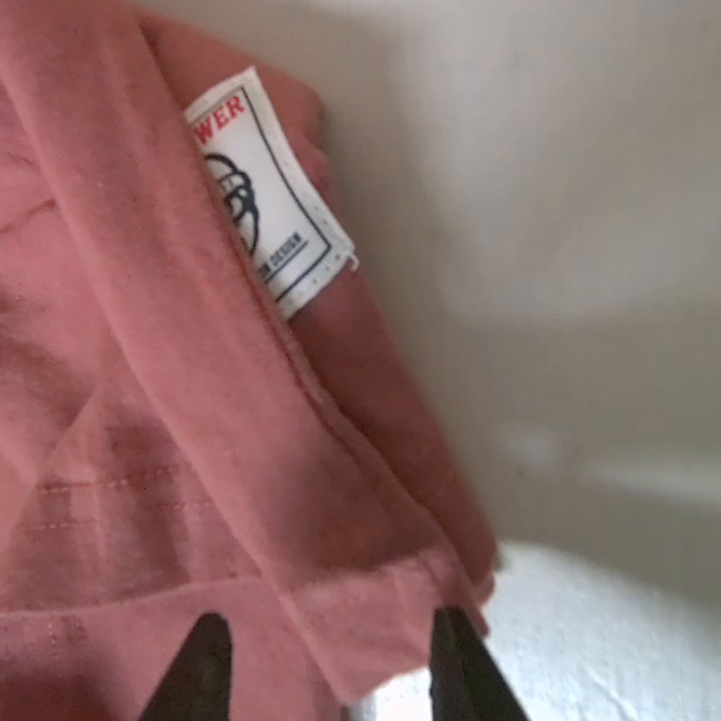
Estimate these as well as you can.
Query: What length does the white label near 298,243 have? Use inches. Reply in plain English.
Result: 1.5in.
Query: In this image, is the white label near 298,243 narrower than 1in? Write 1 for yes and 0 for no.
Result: 1
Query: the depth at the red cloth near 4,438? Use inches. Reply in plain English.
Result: Estimated at 6.2in.
